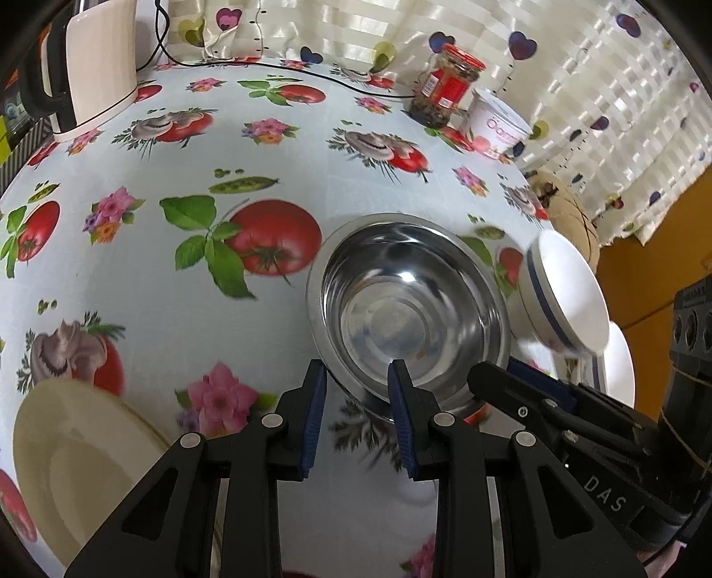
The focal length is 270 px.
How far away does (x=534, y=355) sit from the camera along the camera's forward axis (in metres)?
0.213

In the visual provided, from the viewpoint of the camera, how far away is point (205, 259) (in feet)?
0.520

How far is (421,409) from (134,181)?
10.30 inches

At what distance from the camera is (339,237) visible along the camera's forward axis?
5.77 inches

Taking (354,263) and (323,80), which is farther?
(323,80)

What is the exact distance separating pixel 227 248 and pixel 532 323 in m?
0.220

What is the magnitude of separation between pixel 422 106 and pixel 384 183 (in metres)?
0.196

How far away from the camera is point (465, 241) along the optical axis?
0.802ft

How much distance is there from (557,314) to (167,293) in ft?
0.815

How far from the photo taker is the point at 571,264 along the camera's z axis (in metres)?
0.198

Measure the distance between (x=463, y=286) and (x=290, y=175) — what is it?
16.3cm

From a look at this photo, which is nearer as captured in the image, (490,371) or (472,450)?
(472,450)

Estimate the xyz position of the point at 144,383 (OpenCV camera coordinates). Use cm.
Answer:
(-12.0, 5.2, 11.4)

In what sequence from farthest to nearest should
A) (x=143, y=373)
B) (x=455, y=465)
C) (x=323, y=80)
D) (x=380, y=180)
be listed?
(x=323, y=80), (x=380, y=180), (x=143, y=373), (x=455, y=465)

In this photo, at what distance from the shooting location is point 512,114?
337mm

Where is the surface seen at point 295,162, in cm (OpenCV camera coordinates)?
(-5.3, -11.3, 22.2)

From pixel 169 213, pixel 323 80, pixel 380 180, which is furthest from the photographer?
pixel 323 80

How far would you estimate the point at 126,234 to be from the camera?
5.68 inches

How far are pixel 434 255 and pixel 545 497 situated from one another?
0.519 ft

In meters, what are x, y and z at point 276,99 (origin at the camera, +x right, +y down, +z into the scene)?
(-0.098, -0.238, 0.271)

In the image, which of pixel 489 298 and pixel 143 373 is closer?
pixel 143 373

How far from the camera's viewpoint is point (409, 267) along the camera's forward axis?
181 millimetres

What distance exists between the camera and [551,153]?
46.6cm
